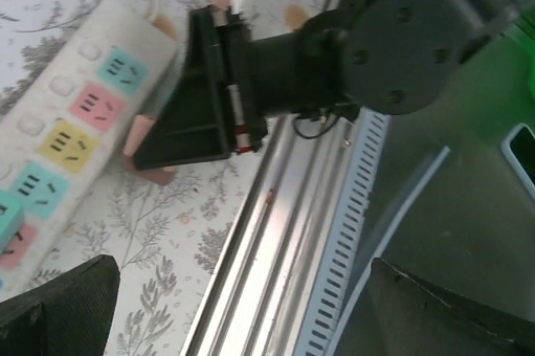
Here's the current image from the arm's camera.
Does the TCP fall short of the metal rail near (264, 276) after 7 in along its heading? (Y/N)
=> N
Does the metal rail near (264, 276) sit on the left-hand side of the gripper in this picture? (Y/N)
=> N
